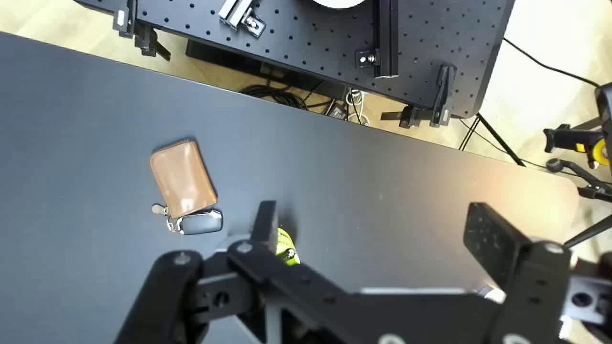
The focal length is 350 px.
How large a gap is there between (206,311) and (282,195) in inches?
20.28

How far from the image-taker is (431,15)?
0.583 metres

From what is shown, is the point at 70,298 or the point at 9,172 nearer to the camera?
the point at 9,172

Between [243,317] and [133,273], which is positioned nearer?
[243,317]

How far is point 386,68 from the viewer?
1.825 ft

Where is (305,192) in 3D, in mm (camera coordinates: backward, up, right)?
(-634, -35, -3)

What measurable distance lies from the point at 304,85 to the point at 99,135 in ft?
3.119

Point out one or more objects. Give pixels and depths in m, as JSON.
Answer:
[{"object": "perforated black stand", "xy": [306, 43], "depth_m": 0.560}]

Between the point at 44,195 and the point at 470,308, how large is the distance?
0.657m

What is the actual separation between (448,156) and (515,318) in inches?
25.24

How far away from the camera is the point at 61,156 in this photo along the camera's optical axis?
1.814 feet

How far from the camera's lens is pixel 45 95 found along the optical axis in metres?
0.534

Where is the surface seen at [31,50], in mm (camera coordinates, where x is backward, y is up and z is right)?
(-521, 183, -410)

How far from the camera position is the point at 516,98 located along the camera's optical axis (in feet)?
5.427

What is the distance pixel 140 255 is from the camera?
603 millimetres

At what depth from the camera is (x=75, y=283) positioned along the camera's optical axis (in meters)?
0.592

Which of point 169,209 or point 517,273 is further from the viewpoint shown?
point 169,209

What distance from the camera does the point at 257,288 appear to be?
0.100 m
